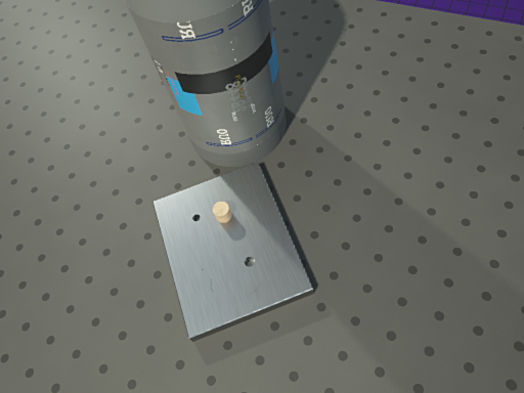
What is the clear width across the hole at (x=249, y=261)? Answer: roughly 0.6 cm
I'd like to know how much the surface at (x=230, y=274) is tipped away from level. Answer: roughly 0 degrees
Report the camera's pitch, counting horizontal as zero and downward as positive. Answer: roughly 60 degrees
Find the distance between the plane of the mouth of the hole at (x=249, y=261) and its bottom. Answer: roughly 0.7 cm
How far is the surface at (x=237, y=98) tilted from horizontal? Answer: roughly 90 degrees
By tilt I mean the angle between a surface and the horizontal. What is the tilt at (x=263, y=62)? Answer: roughly 90 degrees
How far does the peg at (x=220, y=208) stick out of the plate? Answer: roughly 0.9 cm
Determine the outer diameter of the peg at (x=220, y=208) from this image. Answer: roughly 0.9 cm
